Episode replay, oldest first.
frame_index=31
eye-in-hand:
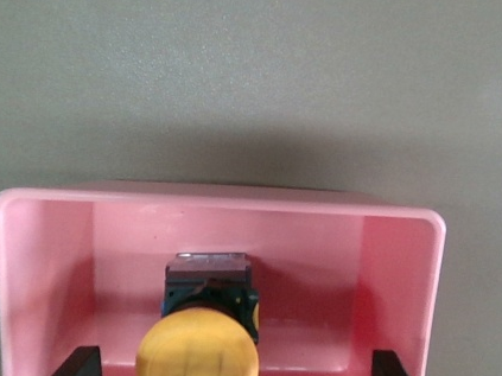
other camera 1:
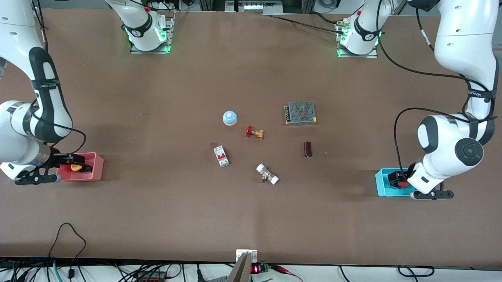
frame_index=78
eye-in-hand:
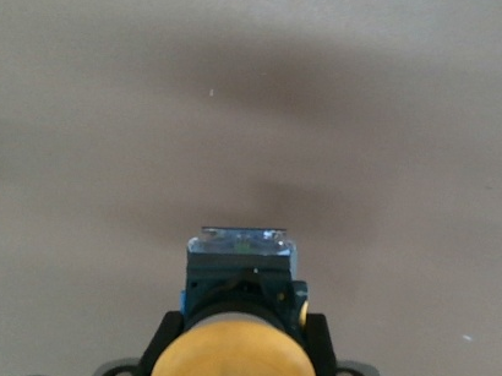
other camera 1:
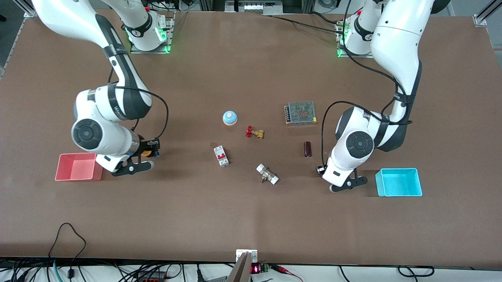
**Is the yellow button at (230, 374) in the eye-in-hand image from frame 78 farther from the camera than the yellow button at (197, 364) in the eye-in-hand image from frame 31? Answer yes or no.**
No

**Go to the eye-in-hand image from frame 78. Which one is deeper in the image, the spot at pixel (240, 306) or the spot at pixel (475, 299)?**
The spot at pixel (475, 299)

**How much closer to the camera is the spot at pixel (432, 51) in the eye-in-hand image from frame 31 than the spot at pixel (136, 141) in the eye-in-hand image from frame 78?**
6.5 centimetres

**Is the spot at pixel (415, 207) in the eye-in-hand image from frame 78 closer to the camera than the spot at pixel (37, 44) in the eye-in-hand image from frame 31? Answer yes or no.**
No

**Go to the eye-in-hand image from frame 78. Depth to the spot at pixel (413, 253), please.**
28.6 centimetres

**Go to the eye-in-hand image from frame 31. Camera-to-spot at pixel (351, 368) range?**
23.2 centimetres

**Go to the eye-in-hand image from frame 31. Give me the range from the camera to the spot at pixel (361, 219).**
22.5 centimetres

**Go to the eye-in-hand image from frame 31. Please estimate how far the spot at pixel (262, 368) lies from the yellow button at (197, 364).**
10.1 centimetres

